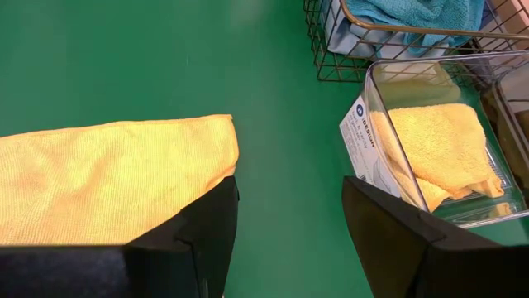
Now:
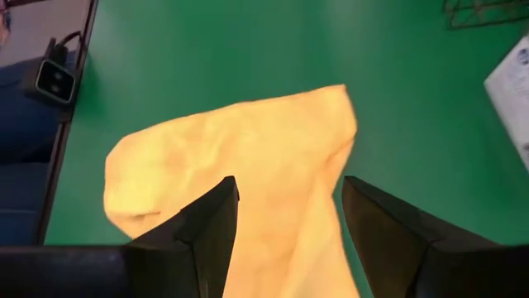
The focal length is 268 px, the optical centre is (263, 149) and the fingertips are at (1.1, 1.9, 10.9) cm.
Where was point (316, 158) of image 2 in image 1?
[199, 182]
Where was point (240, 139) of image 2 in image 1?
[119, 159]
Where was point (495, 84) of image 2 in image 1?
[345, 128]
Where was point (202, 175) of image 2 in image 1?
[66, 197]
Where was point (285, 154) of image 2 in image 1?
[168, 177]
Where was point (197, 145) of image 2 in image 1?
[64, 162]
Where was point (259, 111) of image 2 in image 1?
[144, 131]
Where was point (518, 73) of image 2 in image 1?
[356, 122]
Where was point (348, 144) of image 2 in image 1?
[230, 170]
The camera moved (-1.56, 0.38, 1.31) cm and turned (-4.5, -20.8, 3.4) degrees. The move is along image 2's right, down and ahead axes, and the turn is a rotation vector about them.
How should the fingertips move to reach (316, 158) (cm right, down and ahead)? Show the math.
Same point in image 1: (199, 182)
Lens distortion: small
Without the rotation = (199, 182) rotated by (4.5, 20.8, -3.4) degrees = (299, 161)
Parallax in x = 299 - 316 = -17 px
Pixels from centre = 299 - 263 = 36 px
Depth = (focal length * move right - pixels from centre * move ahead) / parallax = (268 * (-1.56) - 36 * 1.31) / (-17) = (-418.08 - 47.16) / (-17) = -465.24 / (-17) = 27.4 cm
Right of the camera = (x - centre x) * depth / focal length = (316 - 263) * 27.4 / 268 = 5.4 cm
Down from the camera = (y - centre y) * depth / focal length = (158 - 149) * 27.4 / 268 = 0.9 cm
From the fingertips = (right, down, depth) - fingertips = (5.4, 0.9, 27.4) - (1.1, 1.9, 10.9) = (4.3, -1.0, 16.5) cm
Is that point where the fingertips would close? no
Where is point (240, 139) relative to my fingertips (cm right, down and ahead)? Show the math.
Same point in image 1: (119, 159)
Lens distortion: small, but the point shifts too little to triangulate reliably
Depth by eye ~ 29.4 cm
Right of the camera = (x - centre x) * depth / focal length = (240 - 263) * 29.4 / 268 = -2.5 cm
Down from the camera = (y - centre y) * depth / focal length = (139 - 149) * 29.4 / 268 = -1.1 cm
From the fingertips = (right, down, depth) - fingertips = (-2.5, -1.1, 29.4) - (1.1, 1.9, 10.9) = (-3.6, -3.0, 18.5) cm
Is that point where the fingertips would close? no
